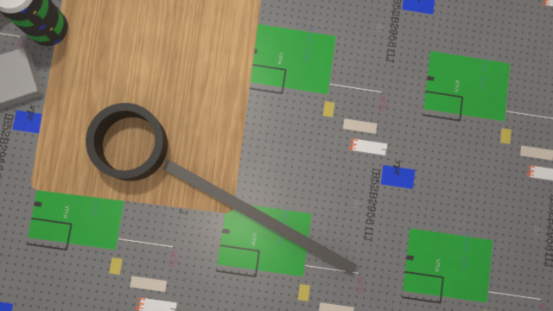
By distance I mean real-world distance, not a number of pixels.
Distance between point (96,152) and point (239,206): 195 mm
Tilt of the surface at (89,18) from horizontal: 0 degrees
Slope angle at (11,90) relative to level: 0 degrees
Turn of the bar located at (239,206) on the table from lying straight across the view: 29 degrees
